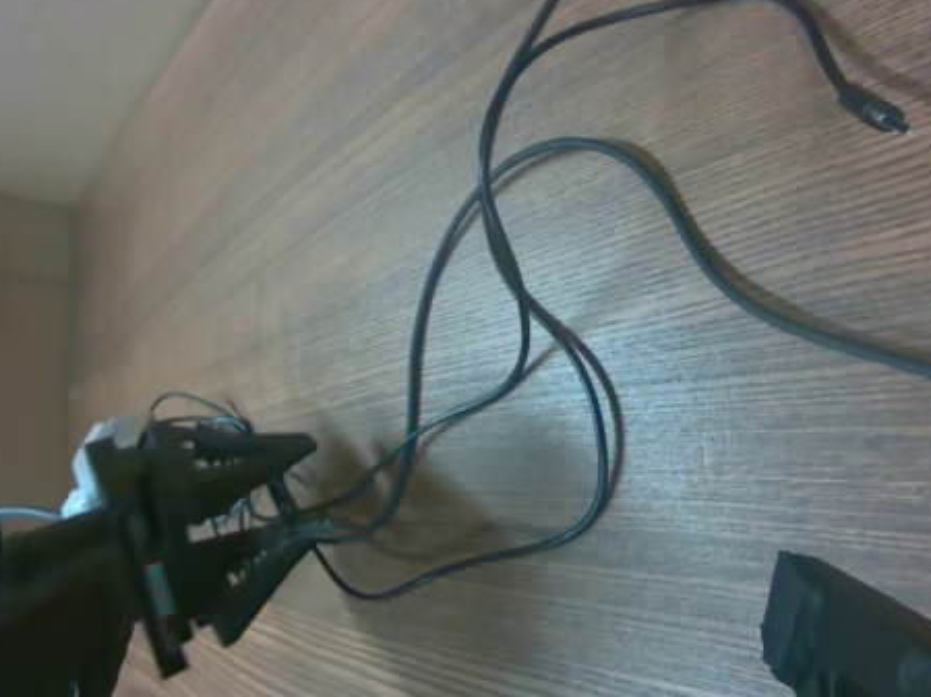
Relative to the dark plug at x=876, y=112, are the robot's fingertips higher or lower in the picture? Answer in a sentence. The robot's fingertips are lower in the picture.
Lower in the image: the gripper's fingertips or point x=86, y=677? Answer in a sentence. In the image, point x=86, y=677 appears lower than the gripper's fingertips.
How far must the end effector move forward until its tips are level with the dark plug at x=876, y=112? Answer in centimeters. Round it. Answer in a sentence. The approach depth from the fingertips to the dark plug at x=876, y=112 is about 12 cm.
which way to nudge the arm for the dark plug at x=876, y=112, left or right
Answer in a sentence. For alignment with the dark plug at x=876, y=112, the direction of travel is right.
